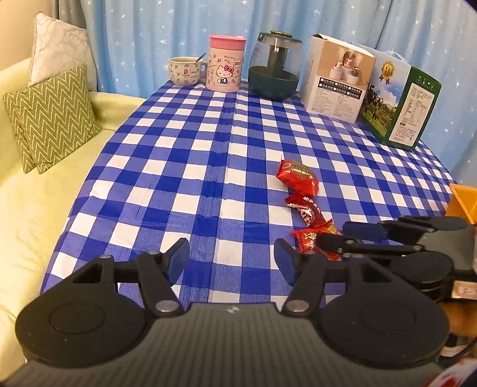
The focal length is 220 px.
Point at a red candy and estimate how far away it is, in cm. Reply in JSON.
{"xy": [295, 175], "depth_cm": 26.1}
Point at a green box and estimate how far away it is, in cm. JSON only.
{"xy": [401, 94], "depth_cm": 33.0}
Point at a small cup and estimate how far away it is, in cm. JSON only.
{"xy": [186, 71], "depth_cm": 47.2}
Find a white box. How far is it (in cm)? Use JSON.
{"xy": [338, 67], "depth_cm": 39.1}
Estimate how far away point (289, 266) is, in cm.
10.0
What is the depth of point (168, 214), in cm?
23.2
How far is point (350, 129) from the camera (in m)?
0.444
